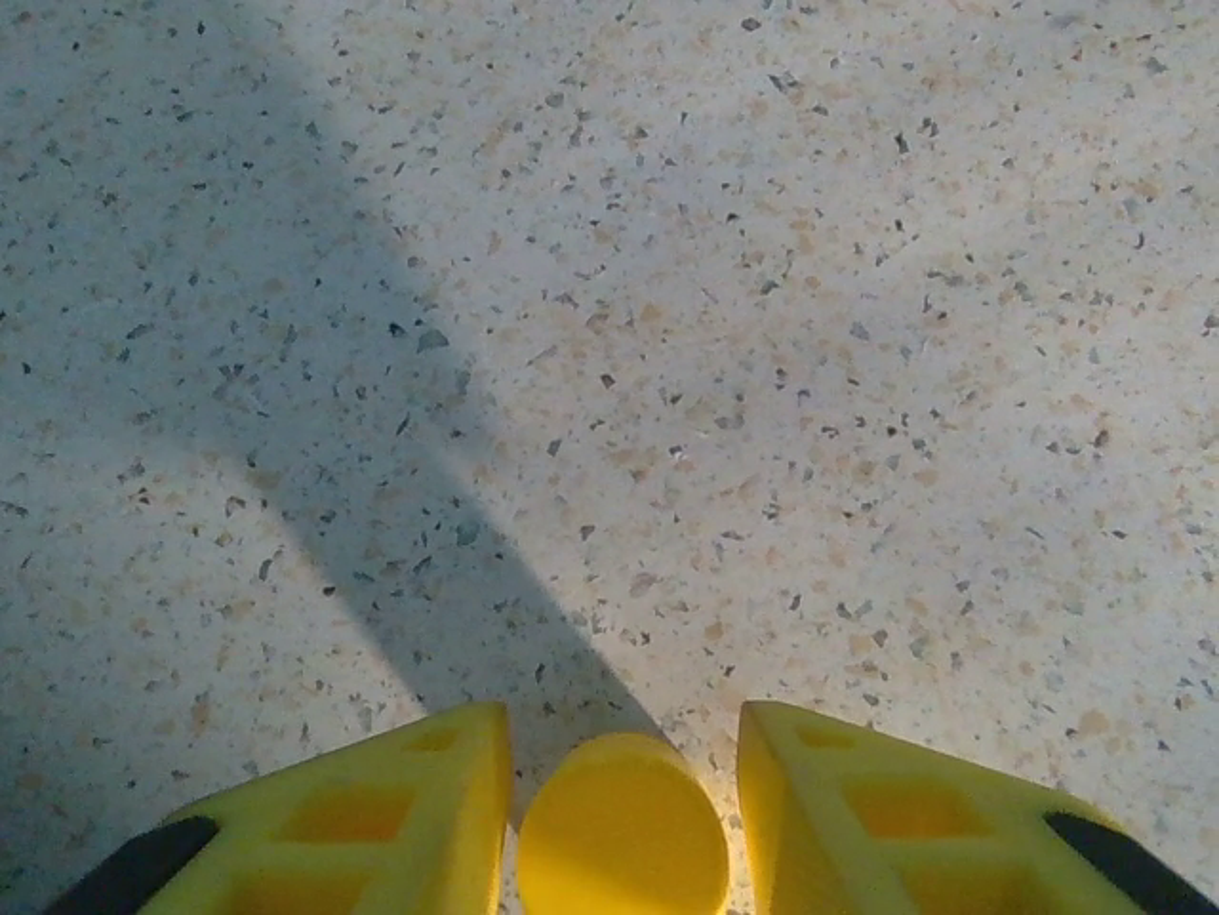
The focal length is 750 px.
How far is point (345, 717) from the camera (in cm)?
11.5
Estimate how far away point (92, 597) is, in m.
0.122
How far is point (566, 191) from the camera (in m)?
0.140
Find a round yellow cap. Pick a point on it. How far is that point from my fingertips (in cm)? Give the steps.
Where the fingertips would meet: at (623, 742), depth ≈ 9.3 cm
Round yellow cap: at (623, 826), depth ≈ 8.5 cm
Ahead = object depth - fingertip depth = 8.5 - 9.3 = -0.8 cm
Right of the fingertips ≈ 0.0 cm
Down from the fingertips ≈ 0.7 cm
Total distance = √(ahead² + right² + down²) = √((-0.8)² + 0.0² + 0.7²) = 1.1 cm
